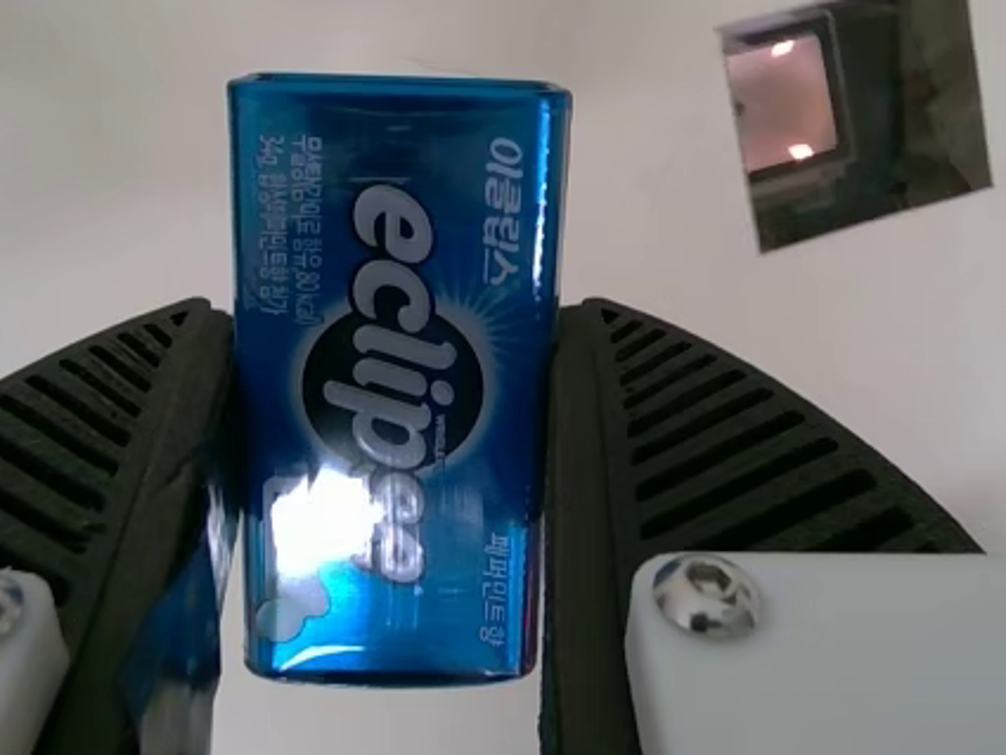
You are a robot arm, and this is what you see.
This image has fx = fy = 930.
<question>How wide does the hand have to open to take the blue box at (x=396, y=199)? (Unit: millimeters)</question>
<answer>37 mm</answer>
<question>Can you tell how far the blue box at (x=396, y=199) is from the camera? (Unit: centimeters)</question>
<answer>10.5 cm</answer>
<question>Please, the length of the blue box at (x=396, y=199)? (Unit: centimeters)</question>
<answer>7.4 cm</answer>
